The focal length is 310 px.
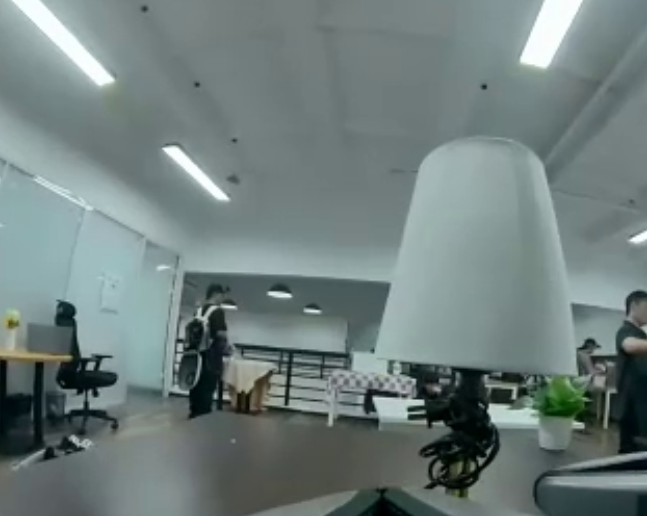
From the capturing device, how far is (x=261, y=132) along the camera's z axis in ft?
12.669

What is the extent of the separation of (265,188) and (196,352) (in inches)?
108.55

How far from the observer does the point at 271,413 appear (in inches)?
147.98

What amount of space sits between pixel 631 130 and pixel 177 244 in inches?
225.79

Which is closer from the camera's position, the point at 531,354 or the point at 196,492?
the point at 531,354

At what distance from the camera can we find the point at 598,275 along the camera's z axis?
3937 mm

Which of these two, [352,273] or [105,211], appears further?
[352,273]

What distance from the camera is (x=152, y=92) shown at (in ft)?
10.194

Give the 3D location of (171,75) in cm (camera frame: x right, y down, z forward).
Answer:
(-147.2, -180.7, 292.6)

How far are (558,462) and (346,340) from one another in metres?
4.660

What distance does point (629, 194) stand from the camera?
9.810ft

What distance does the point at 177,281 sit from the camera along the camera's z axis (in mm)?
4636

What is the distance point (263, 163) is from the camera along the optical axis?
176.57 inches

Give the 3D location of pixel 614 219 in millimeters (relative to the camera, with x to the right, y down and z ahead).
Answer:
(4108, -827, 3525)

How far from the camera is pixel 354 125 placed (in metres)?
3.549

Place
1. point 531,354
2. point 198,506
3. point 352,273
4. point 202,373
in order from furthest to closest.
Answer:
point 352,273 → point 202,373 → point 198,506 → point 531,354

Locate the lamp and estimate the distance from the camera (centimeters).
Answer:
(481, 263), 17.1 centimeters

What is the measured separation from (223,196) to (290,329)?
8.411 feet
